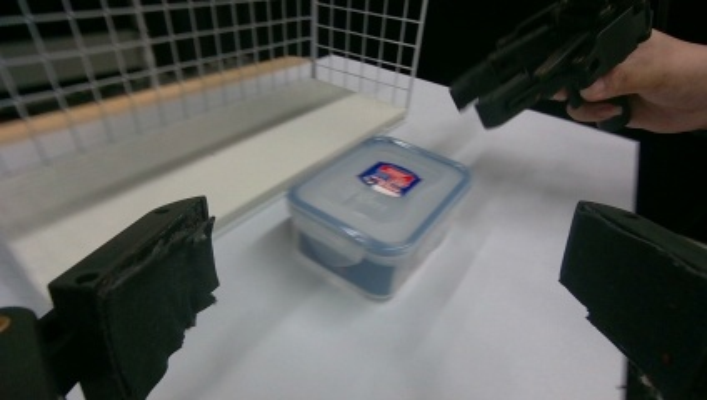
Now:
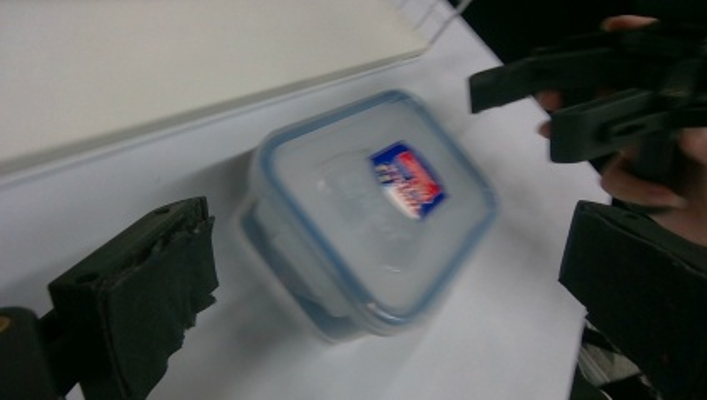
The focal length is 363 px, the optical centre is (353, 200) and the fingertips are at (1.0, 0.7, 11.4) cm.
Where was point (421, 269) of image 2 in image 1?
[409, 220]
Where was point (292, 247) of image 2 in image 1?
[318, 231]
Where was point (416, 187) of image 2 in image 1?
[395, 181]
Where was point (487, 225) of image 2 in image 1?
[463, 186]
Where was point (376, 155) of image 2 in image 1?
[362, 173]
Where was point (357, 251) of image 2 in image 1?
[360, 220]
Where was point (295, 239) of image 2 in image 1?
[321, 227]
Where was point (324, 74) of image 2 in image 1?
[330, 154]
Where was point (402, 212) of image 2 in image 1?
[388, 195]
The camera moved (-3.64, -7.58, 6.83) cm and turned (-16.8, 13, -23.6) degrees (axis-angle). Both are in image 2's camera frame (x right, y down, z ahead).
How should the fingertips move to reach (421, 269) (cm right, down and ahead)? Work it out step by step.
Match in image 1: (409, 220)
Lens distortion: small
With the camera's turn undone = (409, 220) rotated by (16.8, -13, 23.6) degrees = (337, 119)
Disparity in y = 119 - 269 = -150 px
Pixels from centre = 119 - 200 = -81 px
Depth = (focal length * move down - pixels from centre * move ahead) / disparity = (363 * (-7.58) - (-81) * 6.83) / (-150) = (-2751.54 - (-553.23)) / (-150) = -2198.31 / (-150) = 14.7 cm
Right of the camera = (x - centre x) * depth / focal length = (421 - 353) * 14.7 / 363 = 2.8 cm
Down from the camera = (y - centre y) * depth / focal length = (269 - 200) * 14.7 / 363 = 2.8 cm
Offset = (right, down, depth) - fingertips = (2.8, 2.8, 14.7) - (1.0, 0.7, 11.4) = (1.8, 2.1, 3.3) cm
Between the fingers? no
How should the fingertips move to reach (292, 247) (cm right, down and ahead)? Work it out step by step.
Match in image 1: (318, 231)
Lens distortion: small
With the camera's turn undone = (318, 231) rotated by (16.8, -13, 23.6) degrees = (244, 89)
Disparity in y = 89 - 247 = -158 px
Pixels from centre = 89 - 200 = -111 px
Depth = (focal length * move down - pixels from centre * move ahead) / disparity = (363 * (-7.58) - (-111) * 6.83) / (-158) = (-2751.54 - (-758.13)) / (-158) = -1993.41 / (-158) = 12.6 cm
Right of the camera = (x - centre x) * depth / focal length = (292 - 353) * 12.6 / 363 = -2.1 cm
Down from the camera = (y - centre y) * depth / focal length = (247 - 200) * 12.6 / 363 = 1.6 cm
Offset = (right, down, depth) - fingertips = (-2.1, 1.6, 12.6) - (1.0, 0.7, 11.4) = (-3.1, 0.9, 1.2) cm
Between the fingers? maybe
